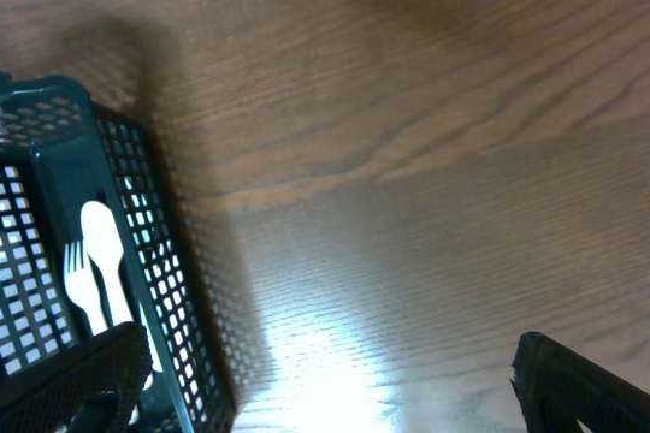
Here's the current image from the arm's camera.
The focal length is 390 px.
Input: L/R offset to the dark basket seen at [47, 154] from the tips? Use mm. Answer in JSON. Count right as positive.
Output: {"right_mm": -228}
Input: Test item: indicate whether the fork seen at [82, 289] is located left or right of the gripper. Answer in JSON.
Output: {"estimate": "left"}
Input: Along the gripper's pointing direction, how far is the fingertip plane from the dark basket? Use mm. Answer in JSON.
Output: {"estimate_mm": 231}
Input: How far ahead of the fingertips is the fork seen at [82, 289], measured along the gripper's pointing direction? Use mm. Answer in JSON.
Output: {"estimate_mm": 187}
